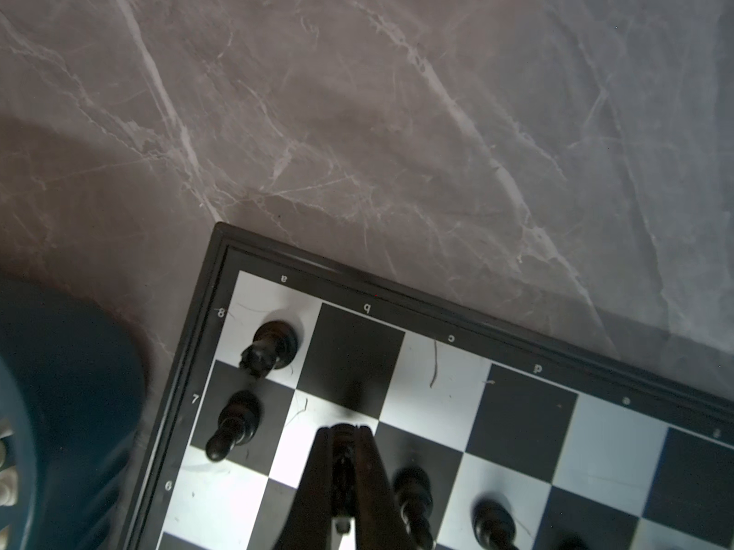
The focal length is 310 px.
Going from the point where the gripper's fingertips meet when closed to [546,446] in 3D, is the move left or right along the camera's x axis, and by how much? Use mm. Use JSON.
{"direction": "right", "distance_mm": 78}

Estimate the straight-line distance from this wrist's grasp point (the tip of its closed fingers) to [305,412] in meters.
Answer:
0.04

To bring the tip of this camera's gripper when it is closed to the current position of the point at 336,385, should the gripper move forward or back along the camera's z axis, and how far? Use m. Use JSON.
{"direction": "forward", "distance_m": 0.030}

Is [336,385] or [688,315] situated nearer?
[336,385]

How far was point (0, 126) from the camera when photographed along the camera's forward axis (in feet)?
0.45

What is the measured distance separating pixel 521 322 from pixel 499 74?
108 mm

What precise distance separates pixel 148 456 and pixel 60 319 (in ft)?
0.20

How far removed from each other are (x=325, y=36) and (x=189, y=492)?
199mm

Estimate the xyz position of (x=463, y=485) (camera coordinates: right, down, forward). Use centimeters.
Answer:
(3.7, 7.8, 12.8)

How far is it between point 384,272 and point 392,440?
0.216 ft

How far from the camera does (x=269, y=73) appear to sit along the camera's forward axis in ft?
0.47

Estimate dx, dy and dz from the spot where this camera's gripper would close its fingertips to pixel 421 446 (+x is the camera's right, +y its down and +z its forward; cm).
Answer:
(3.0, 1.6, 3.2)

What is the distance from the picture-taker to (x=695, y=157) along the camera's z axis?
15.0cm

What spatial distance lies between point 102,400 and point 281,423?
0.217 ft

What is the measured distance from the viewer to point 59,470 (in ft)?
0.28

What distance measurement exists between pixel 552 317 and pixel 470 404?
0.06 metres

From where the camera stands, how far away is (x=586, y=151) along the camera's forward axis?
0.15m

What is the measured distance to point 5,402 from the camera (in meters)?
0.08

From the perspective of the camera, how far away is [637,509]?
131 mm

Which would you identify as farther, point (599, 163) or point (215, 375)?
point (599, 163)

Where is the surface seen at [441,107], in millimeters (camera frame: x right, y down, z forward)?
(34, -74, 146)

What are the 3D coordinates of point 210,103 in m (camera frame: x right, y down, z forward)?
(-0.076, -0.077, 0.141)

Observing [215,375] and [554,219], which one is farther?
[554,219]

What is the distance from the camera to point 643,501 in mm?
131

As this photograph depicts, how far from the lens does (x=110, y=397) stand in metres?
0.11
